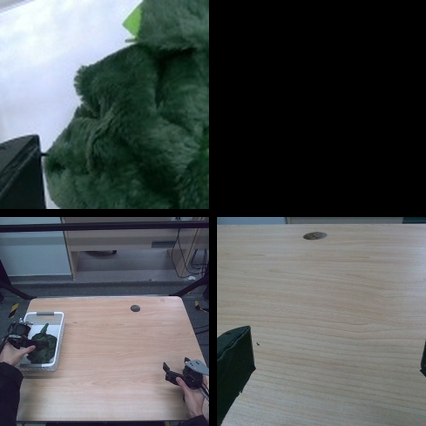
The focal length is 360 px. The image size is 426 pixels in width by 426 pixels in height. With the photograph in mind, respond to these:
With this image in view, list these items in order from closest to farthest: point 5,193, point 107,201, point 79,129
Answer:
point 5,193
point 107,201
point 79,129

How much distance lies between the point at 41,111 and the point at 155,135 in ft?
0.369

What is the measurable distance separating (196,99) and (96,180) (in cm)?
3.9

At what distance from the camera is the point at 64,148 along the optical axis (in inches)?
5.82

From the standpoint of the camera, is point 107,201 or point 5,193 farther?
point 107,201

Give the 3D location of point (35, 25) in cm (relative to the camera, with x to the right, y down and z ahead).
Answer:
(-4.0, -4.6, 21.8)

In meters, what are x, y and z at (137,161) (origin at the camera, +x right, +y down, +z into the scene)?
(0.009, 0.016, 0.099)

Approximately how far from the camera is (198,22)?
0.351 ft

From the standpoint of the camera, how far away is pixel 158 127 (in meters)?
0.097

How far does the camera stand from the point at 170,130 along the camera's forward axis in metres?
0.096

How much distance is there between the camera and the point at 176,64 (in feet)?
0.363

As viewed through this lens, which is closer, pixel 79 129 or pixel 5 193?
pixel 5 193

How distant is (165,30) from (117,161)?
0.044 meters

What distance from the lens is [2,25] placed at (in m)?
0.221

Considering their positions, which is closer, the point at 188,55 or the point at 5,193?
the point at 5,193

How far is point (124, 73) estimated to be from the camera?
0.392 ft

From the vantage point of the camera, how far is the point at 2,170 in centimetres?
7.9

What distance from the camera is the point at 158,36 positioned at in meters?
0.116

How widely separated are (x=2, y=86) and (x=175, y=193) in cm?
14.2

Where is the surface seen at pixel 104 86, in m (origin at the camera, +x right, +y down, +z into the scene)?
(0.000, -0.006, 0.123)

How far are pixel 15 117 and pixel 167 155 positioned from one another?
0.124 m

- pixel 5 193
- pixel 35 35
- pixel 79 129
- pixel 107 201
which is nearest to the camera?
pixel 5 193

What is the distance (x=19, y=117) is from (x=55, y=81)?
0.028 m
